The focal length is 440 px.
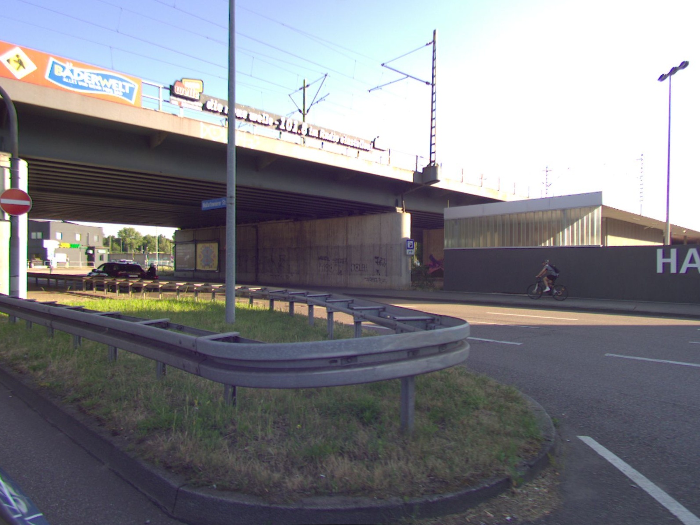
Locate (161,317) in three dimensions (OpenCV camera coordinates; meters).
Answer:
(-4.12, 1.18, 9.50)

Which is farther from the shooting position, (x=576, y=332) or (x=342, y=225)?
(x=342, y=225)

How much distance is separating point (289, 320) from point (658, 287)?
17.6 m

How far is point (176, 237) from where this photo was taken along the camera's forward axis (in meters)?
44.1

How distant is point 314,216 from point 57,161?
60.8ft

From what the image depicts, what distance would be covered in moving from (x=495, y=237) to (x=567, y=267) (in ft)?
15.7

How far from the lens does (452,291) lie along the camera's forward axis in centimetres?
2536

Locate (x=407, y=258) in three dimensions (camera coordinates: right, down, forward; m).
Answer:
(3.56, -0.23, 27.37)

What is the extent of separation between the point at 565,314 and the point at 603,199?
308 inches

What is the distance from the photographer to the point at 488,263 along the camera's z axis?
945 inches

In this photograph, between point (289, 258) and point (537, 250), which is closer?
point (537, 250)

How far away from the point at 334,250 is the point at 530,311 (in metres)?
16.0

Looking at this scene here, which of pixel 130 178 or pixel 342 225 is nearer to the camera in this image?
pixel 130 178

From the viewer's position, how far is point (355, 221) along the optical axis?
96.1ft

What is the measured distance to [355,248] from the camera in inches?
1153

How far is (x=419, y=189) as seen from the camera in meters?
29.8

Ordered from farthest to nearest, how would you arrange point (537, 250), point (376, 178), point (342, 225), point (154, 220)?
point (154, 220) → point (342, 225) → point (376, 178) → point (537, 250)

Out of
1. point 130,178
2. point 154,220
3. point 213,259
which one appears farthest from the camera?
point 213,259

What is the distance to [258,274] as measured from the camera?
1406 inches

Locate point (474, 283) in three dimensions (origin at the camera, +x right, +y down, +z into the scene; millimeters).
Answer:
(6993, 1140, 24535)

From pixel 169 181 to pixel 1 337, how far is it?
511 inches

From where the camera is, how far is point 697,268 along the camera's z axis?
18164 millimetres

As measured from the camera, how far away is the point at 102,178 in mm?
19258
